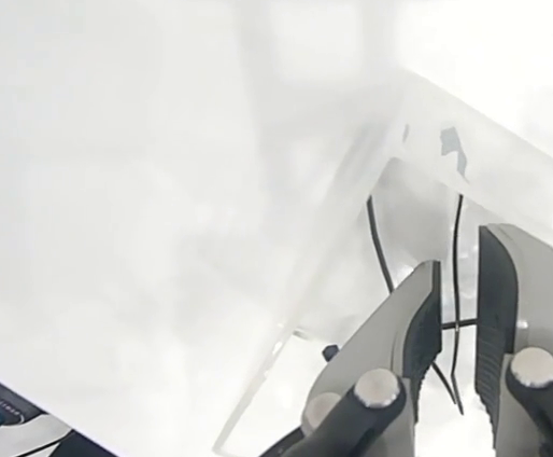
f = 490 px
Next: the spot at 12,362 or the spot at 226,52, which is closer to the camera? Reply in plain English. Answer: The nearer one is the spot at 226,52.
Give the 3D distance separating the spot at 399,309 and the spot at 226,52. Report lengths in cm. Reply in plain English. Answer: ~7.0 cm
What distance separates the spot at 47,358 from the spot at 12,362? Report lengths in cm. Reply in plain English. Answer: Close to 1.2 cm.
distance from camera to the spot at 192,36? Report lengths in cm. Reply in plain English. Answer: I'd estimate 12.2 cm.
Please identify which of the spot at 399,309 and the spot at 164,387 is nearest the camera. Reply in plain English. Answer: the spot at 399,309
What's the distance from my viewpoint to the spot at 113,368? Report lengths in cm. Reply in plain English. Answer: I'd estimate 19.0 cm.
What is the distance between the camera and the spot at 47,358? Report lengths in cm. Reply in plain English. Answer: About 19.4 cm.
